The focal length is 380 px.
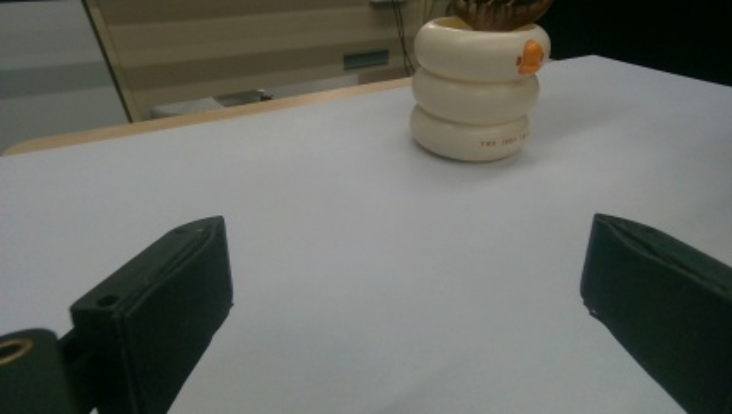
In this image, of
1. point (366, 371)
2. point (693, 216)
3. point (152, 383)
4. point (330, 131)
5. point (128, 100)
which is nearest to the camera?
point (152, 383)

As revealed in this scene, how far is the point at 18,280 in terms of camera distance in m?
0.202

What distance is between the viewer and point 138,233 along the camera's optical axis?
234 mm

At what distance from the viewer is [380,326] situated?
0.177 metres

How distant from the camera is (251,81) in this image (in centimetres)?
138.0

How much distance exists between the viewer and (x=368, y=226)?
241mm

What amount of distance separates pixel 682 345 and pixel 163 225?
0.258m

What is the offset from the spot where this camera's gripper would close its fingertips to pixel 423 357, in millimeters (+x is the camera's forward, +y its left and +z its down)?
(51, -15, 59)

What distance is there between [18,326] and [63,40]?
1220 mm

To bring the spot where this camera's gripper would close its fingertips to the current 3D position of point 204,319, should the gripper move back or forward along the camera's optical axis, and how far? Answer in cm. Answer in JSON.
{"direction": "back", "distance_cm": 3.4}

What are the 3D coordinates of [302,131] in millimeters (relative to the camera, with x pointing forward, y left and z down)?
(364, 62, -73)

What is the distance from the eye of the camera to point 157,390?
6.5 centimetres

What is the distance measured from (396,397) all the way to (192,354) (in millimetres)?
99

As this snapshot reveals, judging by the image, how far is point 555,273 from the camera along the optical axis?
0.206m

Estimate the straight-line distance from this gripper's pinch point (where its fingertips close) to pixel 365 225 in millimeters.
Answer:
129

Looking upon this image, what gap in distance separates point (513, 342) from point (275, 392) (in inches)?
4.19

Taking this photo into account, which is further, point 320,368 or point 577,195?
point 577,195

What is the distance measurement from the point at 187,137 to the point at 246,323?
0.785 ft

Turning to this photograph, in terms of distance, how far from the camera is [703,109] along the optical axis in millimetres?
410

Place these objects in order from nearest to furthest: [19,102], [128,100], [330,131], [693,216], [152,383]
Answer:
[152,383] < [693,216] < [330,131] < [19,102] < [128,100]

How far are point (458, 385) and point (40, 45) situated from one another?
137.8 cm

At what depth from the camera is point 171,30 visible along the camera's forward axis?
46.07 inches

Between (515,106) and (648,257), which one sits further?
(515,106)

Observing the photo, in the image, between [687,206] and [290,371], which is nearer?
[290,371]

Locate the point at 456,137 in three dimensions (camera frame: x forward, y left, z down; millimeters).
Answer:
(295, -71, -55)

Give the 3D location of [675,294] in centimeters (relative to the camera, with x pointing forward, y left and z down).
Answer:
(6.5, -5.4, 1.5)

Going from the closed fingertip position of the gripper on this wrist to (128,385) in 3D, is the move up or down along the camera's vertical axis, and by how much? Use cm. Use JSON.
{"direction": "down", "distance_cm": 2.1}
